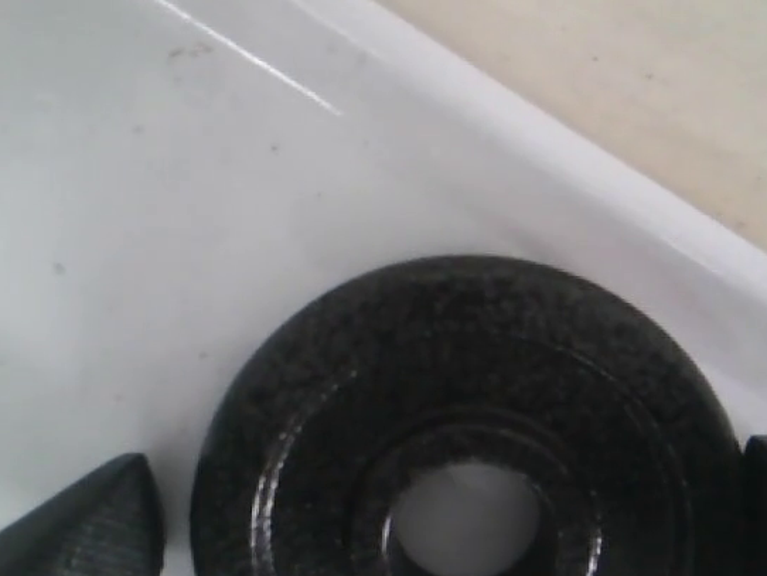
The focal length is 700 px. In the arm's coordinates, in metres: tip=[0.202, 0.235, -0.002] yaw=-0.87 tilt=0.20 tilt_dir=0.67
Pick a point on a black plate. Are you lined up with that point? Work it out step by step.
Black plate: pixel (343, 426)
Spot straight below the gripper: (446, 505)
Gap right in the image ≈ -0.016 m
Gap up in the image ≈ 0.018 m
Image right, in the arm's axes = (cos(yaw), sin(yaw)) = (cos(-0.87), sin(-0.87)) = (0.645, -0.764)
Image up, in the arm's axes = (-sin(yaw), cos(yaw)) = (0.764, 0.645)
Move = gap right × image right + gap up × image up = -0.016 × (0.645, -0.764) + 0.018 × (0.764, 0.645) = (0.003, 0.024) m
Goal = tip + move = (0.202, 0.235) + (0.003, 0.024) = (0.205, 0.259) m
Distance to move = √(0.003² + 0.024²) = 0.024 m
Lined up (within 0.02 m)? 0.024 ≥ 0.02, so no
